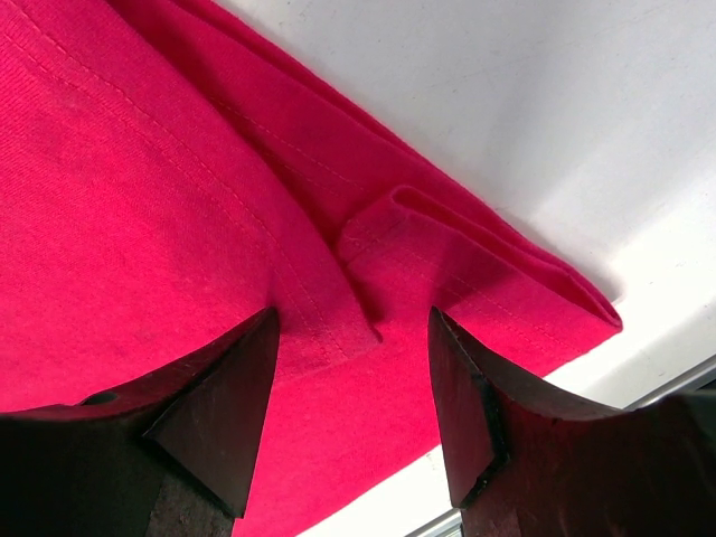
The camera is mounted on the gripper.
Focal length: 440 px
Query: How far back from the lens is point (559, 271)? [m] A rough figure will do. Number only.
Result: 0.14
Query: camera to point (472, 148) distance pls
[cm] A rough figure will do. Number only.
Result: 12
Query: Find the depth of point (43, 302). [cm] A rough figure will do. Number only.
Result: 14
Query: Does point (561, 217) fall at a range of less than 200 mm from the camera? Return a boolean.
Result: True
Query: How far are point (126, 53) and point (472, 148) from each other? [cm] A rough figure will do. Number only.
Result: 9
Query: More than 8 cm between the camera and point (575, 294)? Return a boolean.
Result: True
